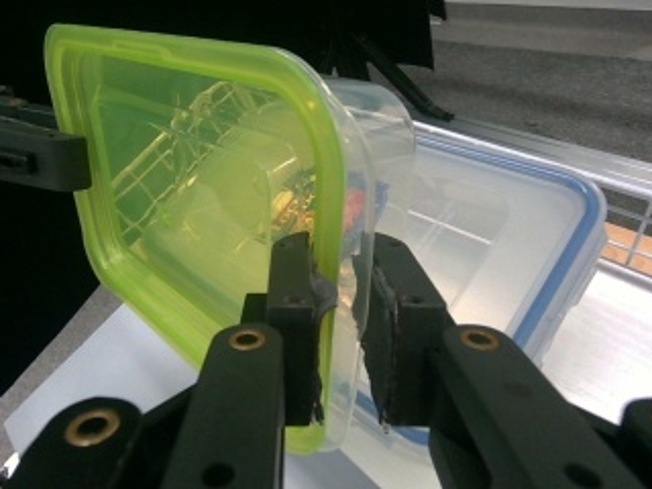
Now determine: point (646, 27) or point (432, 406), which is farther from the camera?
Point (646, 27).
How far into the scene is point (82, 58), counting from the camera?
15.8 cm.
Quick one: depth of point (465, 272)?
17.3 cm.
Pick the farther one: point (437, 225) or point (642, 155).
Point (642, 155).
How far from the camera would you say point (559, 251) is?
16.6 cm.
Give the 3D distance separating point (646, 27) and point (559, 251).
180.2 cm.
How far does point (432, 406) sit from point (642, 155)?
146.2 cm.
